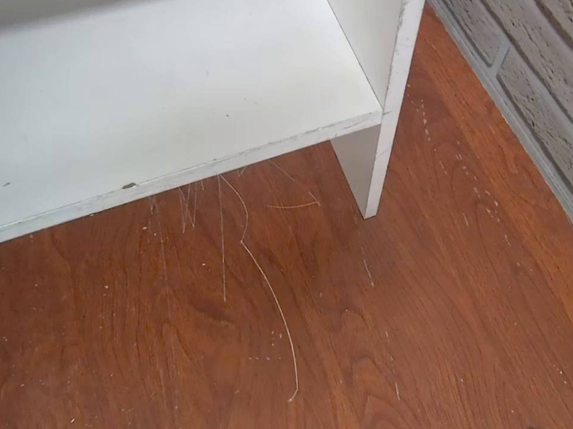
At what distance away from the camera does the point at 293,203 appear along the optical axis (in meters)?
0.332

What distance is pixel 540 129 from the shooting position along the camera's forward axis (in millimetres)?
374

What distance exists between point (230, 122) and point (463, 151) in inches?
8.72

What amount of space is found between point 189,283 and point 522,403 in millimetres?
248

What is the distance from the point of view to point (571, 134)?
1.102ft

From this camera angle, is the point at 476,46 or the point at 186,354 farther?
the point at 476,46

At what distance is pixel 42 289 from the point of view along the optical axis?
319mm

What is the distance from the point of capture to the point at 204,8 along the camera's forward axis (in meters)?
0.257

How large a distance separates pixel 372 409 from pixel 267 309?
0.097 meters

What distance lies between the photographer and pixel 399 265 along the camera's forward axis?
0.985ft

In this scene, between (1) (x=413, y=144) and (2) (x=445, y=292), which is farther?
(1) (x=413, y=144)

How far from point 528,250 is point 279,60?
0.232 metres

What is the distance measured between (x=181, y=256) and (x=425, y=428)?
207 millimetres

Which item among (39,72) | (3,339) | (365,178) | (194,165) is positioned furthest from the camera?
(3,339)

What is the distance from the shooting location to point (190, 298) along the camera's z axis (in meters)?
0.305

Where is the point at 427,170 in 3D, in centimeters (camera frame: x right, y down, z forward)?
(12.3, -3.6, 33.6)

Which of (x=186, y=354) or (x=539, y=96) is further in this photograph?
(x=539, y=96)

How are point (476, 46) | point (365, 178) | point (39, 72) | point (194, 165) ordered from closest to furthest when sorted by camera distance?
1. point (194, 165)
2. point (39, 72)
3. point (365, 178)
4. point (476, 46)

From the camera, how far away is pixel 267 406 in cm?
26.7

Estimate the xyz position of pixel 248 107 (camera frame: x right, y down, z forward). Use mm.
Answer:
(-18, -52, 221)

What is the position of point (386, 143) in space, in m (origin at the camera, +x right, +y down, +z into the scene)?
(0.061, -0.040, 0.237)

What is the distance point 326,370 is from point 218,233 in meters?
0.127

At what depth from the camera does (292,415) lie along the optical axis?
263mm
